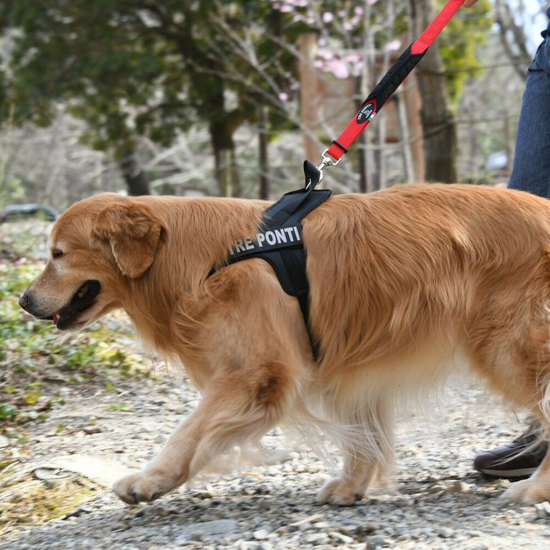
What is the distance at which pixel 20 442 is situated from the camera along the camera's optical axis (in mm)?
4461

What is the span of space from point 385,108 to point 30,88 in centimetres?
606

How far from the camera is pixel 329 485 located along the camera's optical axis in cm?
362

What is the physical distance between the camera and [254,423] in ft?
10.6

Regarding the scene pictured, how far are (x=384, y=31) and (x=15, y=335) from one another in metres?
9.21

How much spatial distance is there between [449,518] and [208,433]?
1.02 meters

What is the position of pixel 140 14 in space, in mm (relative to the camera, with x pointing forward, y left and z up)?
(13695, 2355, 4578)

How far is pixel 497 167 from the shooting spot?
15492mm

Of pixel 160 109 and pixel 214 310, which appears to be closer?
pixel 214 310

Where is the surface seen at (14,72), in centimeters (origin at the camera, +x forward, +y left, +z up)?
(1361, 455, 354)

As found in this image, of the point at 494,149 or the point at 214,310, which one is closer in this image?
the point at 214,310

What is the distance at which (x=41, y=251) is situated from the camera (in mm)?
8242

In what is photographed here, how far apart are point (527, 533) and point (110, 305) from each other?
2068 millimetres

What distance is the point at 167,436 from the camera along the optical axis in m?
4.59

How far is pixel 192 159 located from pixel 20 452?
16.4 meters

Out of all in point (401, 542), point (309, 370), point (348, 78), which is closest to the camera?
point (401, 542)

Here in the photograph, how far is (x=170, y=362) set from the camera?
369cm

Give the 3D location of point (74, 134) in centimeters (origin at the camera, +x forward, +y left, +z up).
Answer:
(2181, 560, 392)

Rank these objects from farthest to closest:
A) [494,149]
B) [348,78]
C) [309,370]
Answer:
[494,149] > [348,78] > [309,370]

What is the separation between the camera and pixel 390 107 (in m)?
13.6

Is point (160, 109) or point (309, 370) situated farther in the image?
point (160, 109)

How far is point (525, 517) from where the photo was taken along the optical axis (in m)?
3.06

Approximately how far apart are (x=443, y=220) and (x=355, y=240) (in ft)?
1.27
